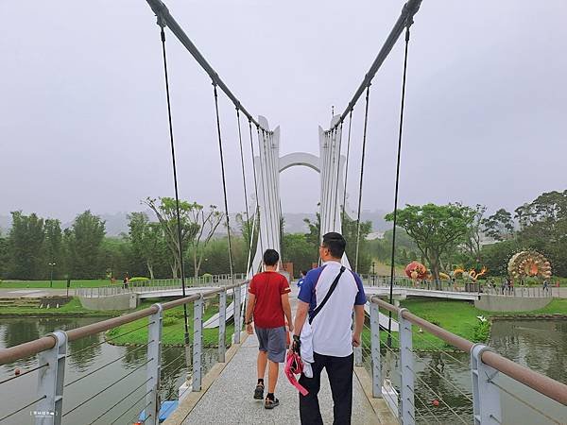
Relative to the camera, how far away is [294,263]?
36219 mm

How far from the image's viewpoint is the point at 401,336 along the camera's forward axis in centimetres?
239

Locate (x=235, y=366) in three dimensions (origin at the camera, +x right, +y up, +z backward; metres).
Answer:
(-0.45, -1.47, -4.25)

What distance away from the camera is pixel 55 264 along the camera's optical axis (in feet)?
124

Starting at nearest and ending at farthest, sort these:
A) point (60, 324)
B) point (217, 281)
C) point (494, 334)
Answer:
point (494, 334) < point (60, 324) < point (217, 281)

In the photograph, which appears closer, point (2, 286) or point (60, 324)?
point (60, 324)

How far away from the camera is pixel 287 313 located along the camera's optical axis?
3.17 meters

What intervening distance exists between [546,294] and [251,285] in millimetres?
25144

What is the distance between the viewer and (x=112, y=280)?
1391 inches

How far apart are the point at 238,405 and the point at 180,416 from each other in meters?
0.44

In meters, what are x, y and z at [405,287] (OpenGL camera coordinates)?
(6.62, -4.07, -24.16)

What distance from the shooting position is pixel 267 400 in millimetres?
3008

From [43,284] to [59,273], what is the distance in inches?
99.8

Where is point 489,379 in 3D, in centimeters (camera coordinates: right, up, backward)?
(63, -51, -137)

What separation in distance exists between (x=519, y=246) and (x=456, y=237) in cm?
848

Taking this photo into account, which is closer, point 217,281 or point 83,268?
point 217,281

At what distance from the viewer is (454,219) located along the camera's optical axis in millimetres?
26250

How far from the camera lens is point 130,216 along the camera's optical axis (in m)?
38.7

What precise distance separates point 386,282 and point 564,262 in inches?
628

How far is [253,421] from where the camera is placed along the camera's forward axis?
275cm

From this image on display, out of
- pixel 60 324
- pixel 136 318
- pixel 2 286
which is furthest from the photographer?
pixel 2 286

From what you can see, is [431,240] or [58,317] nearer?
[58,317]

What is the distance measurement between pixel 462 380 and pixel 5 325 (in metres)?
19.7
